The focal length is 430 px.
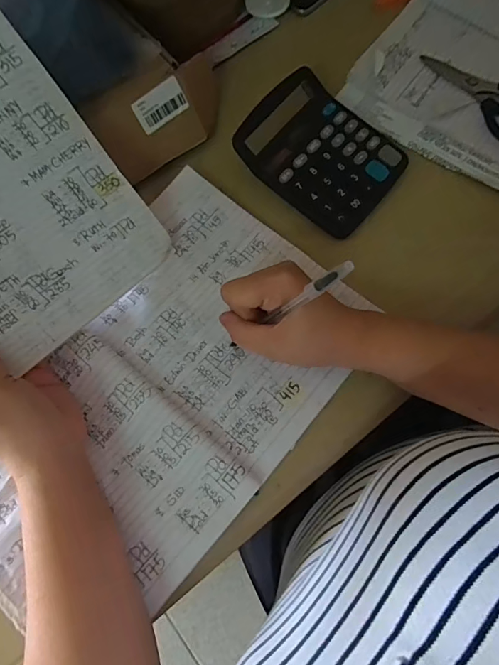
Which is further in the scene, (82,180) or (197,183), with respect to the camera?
(197,183)

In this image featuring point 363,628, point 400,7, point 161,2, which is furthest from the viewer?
point 400,7

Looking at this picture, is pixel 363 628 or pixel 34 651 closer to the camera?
pixel 363 628

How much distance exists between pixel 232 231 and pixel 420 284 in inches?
7.07

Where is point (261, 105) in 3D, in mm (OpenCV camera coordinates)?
(12, -218, 415)

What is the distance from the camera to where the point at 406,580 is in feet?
0.67

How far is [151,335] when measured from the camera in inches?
15.18

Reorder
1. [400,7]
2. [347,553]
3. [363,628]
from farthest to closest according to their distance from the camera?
[400,7] → [347,553] → [363,628]

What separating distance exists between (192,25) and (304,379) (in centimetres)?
35.9

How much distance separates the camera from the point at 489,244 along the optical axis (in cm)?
40.3

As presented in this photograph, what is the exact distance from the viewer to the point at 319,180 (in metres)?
0.41

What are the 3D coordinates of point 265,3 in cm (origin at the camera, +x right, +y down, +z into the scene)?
(1.7, -35.6, 46.8)

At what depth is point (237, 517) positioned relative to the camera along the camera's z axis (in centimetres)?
34.4

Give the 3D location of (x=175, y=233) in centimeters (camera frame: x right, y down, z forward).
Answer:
(-7.1, -9.5, 41.7)

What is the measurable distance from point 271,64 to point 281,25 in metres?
0.05

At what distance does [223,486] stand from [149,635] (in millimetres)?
113

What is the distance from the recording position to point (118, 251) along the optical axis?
0.38 meters

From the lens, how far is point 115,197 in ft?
1.24

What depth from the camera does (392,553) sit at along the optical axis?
0.719 ft

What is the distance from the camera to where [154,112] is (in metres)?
0.40

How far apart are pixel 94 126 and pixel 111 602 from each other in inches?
14.90

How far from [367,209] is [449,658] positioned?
34.6 centimetres

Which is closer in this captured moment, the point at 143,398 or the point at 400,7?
the point at 143,398
